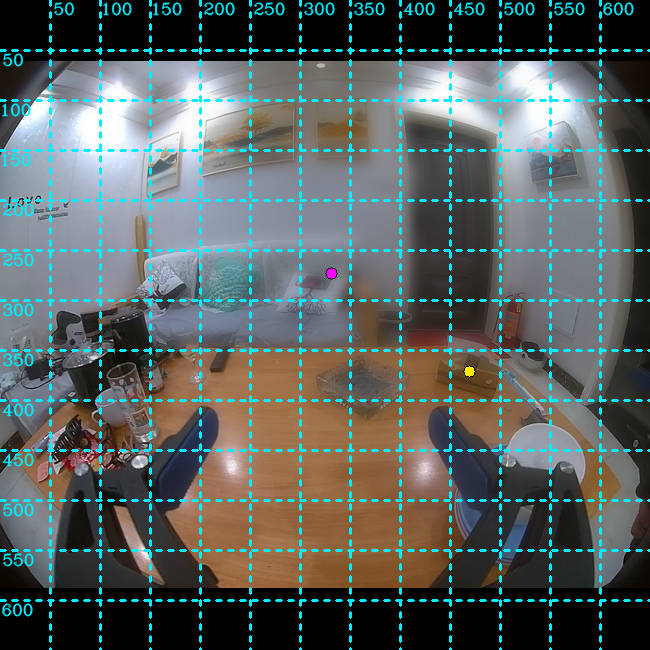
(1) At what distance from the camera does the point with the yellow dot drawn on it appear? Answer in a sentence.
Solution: Its depth is about 0.49 meters.
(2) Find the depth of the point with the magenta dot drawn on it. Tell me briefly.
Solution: 1.70 meters.
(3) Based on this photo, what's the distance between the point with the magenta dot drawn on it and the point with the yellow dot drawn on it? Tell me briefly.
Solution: Roughly 1.35 meters.
